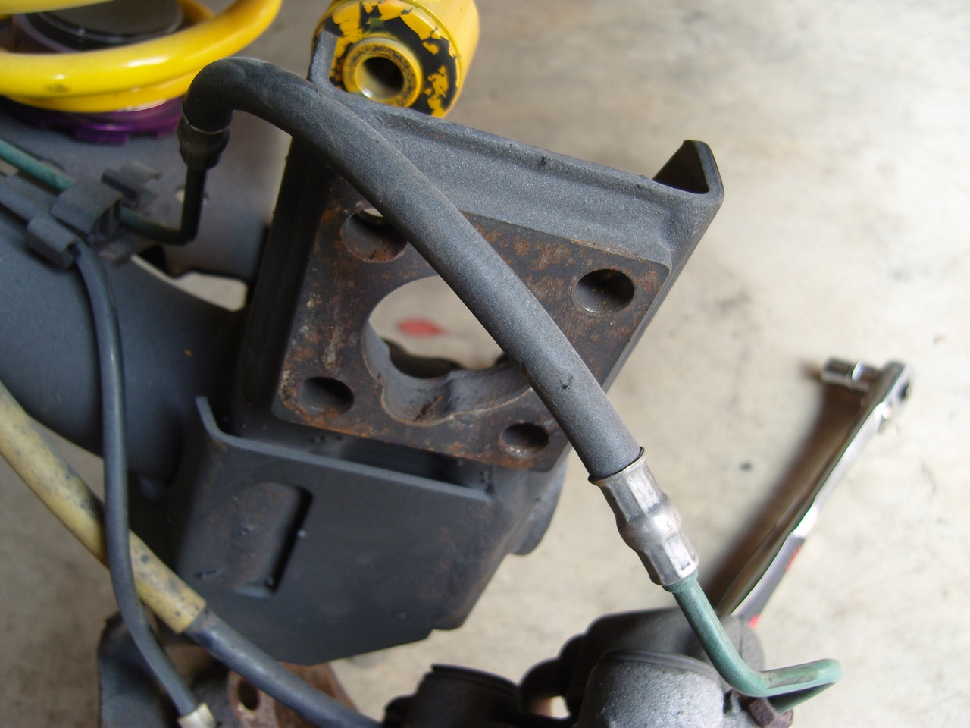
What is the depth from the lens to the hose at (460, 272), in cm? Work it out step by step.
Edge pixels: (186, 99), (639, 448)
Physical size across the view: about 11.1 cm
Apparent size = sqrt((639 - 186)^2 + (448 - 99)^2) = 572 px
Focal length: about 950 px
Depth = focal length * physical size / apparent size = 950 * 11.1 / 572 = 18.4 cm
